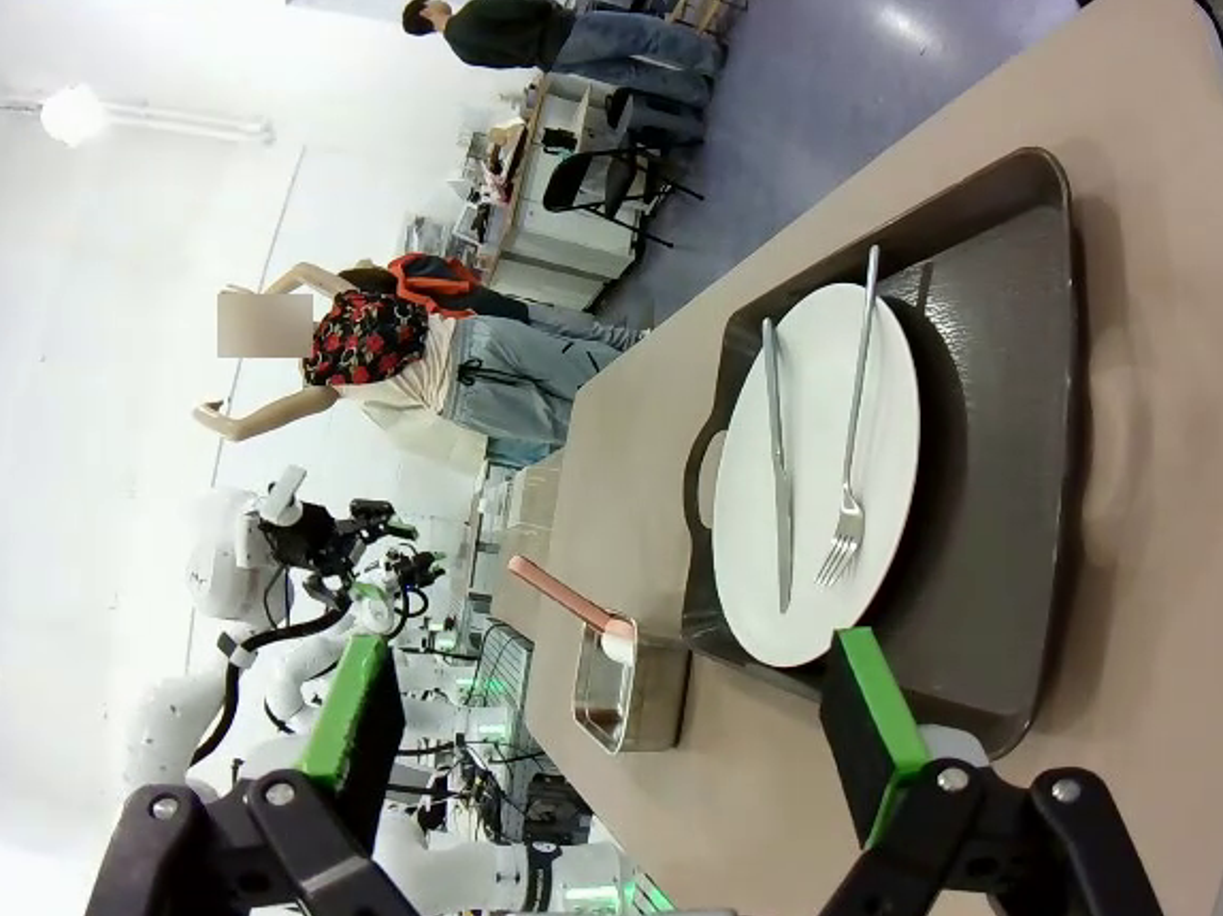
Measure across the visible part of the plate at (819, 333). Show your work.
Real size: about 25.2 cm
Edge pixels: (785, 665), (848, 285)
Size in pixels = sqrt((848 - 785)^2 + (665 - 285)^2) = 385 px
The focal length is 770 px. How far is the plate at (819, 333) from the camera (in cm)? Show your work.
Distance from the camera = focal length * real size / size in pixels = 770 * 25.2 / 385 = 50.4 cm
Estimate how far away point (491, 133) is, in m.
3.58
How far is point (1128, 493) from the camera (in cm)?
27.7
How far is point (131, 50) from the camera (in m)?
3.21
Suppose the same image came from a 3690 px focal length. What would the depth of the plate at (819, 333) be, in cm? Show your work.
Distance from the camera = focal length * real size / size in pixels = 3690 * 25.2 / 385 = 241.5 cm
